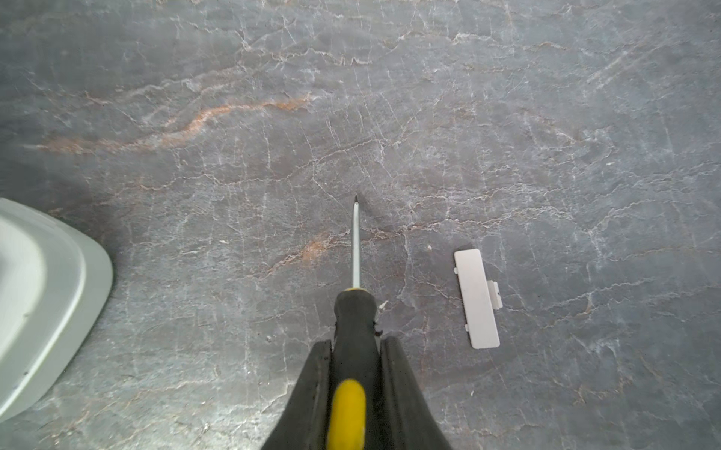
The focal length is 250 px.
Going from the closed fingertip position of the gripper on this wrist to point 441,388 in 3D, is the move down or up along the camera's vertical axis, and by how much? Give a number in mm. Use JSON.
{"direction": "down", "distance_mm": 46}

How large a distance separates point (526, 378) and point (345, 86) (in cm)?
22.5

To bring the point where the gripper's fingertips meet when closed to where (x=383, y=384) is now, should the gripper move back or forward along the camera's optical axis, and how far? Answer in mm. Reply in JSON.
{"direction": "back", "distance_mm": 21}

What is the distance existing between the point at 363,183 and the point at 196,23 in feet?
0.56

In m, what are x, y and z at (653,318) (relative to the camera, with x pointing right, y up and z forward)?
(0.216, -0.068, 0.182)

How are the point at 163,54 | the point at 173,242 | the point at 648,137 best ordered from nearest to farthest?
the point at 173,242 → the point at 163,54 → the point at 648,137

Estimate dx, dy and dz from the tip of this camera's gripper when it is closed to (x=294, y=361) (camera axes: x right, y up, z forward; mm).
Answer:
(-36, -27, 51)

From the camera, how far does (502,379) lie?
15.9 cm

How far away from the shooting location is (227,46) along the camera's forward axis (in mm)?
188

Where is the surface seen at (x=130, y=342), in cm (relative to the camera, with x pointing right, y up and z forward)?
(-12.3, -6.4, 13.8)

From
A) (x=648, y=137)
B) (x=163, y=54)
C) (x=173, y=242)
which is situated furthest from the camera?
(x=648, y=137)

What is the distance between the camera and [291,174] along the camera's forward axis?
171 mm

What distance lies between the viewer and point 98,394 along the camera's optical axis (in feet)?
0.43

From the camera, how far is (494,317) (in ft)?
0.54

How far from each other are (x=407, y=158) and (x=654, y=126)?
237 millimetres

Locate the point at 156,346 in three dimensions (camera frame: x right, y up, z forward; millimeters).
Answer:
(-109, -66, 139)

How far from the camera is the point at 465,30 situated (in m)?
0.22

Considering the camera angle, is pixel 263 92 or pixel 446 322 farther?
pixel 263 92

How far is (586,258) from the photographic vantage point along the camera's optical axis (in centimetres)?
18.6

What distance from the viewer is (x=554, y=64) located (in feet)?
0.74

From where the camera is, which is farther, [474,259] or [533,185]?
[533,185]

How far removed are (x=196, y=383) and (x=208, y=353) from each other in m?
0.01

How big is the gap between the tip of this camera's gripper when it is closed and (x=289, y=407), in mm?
35

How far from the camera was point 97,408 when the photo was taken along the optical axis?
0.13 meters

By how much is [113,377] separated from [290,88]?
7.63 inches

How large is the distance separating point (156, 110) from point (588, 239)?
322mm

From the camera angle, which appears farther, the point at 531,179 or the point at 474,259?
the point at 531,179
